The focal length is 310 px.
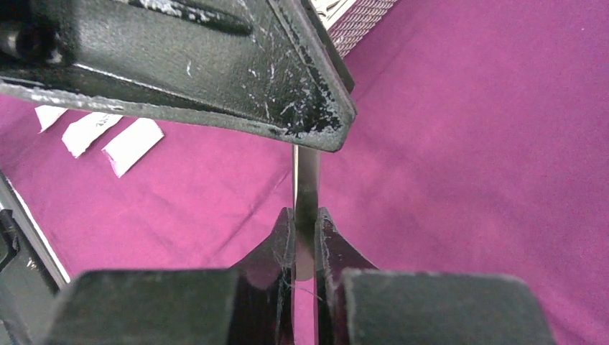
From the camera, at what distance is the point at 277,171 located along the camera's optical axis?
0.314 metres

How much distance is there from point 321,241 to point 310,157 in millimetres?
30

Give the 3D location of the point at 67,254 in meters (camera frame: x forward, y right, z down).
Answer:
(0.351, -0.275, 0.089)

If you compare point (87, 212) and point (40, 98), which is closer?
point (40, 98)

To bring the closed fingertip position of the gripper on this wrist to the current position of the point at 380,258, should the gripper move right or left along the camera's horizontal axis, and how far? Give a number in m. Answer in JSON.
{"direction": "right", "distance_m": 0.064}

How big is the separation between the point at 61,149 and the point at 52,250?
0.129 m

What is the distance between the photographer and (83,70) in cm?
7.2

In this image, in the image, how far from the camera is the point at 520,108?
0.898 ft

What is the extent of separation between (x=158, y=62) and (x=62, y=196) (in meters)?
0.408

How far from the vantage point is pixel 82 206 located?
0.365 m

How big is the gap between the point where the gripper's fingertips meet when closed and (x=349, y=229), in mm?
141

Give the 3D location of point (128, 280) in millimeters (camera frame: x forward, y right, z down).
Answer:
(33, -19, 11)

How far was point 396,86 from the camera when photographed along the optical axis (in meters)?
0.309

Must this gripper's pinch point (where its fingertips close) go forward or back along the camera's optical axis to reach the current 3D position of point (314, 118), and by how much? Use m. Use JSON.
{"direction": "back", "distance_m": 0.070}

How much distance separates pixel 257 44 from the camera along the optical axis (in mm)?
70

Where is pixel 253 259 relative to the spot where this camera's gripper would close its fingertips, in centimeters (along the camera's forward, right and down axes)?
(-6.5, -1.4, 0.4)

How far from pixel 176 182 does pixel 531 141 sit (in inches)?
13.68

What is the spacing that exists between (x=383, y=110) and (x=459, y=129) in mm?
71

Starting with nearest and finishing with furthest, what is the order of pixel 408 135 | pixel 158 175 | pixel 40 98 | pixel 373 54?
pixel 40 98 → pixel 408 135 → pixel 373 54 → pixel 158 175

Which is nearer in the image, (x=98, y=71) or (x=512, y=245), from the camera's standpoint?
(x=98, y=71)

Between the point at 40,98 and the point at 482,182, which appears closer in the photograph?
the point at 40,98

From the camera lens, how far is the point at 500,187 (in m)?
0.260

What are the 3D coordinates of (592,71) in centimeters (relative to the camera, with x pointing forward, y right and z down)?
(26.8, 24.8, -9.1)

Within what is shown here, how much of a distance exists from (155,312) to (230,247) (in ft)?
0.939

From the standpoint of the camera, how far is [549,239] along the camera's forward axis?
0.241 meters

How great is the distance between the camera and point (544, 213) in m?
0.247

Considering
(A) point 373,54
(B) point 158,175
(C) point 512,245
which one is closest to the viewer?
(C) point 512,245
